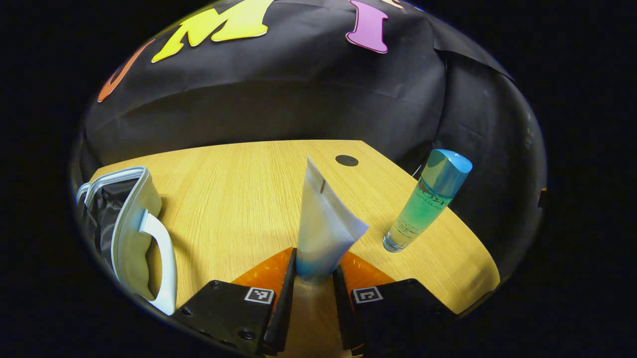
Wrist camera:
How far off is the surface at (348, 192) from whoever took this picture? 0.253 m
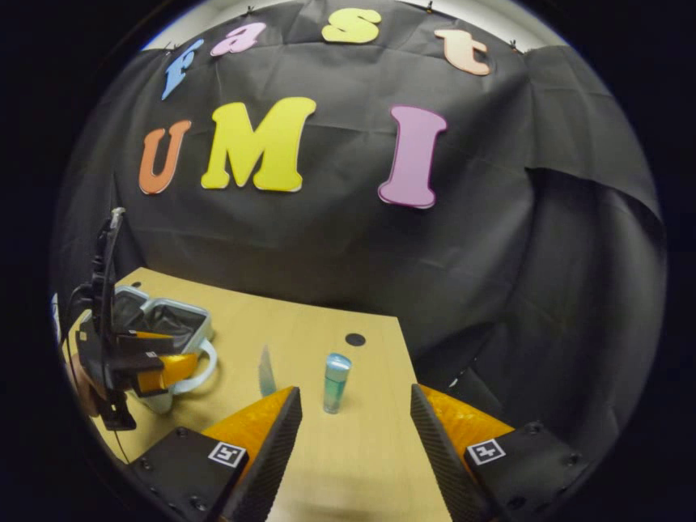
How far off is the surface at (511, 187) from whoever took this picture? 0.723 m
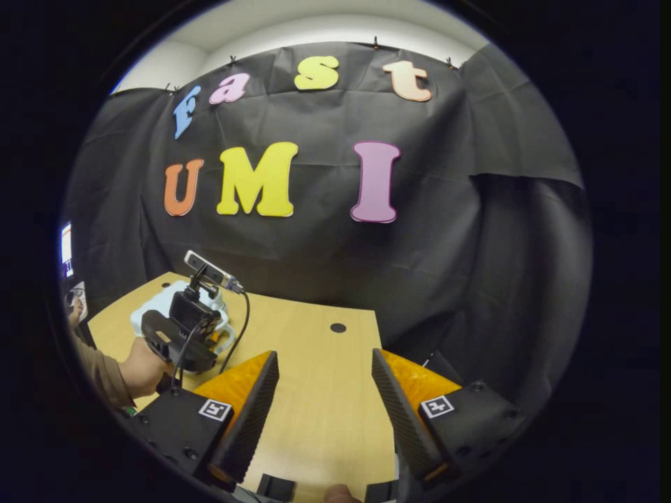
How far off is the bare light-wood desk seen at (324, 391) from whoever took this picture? 0.472 m
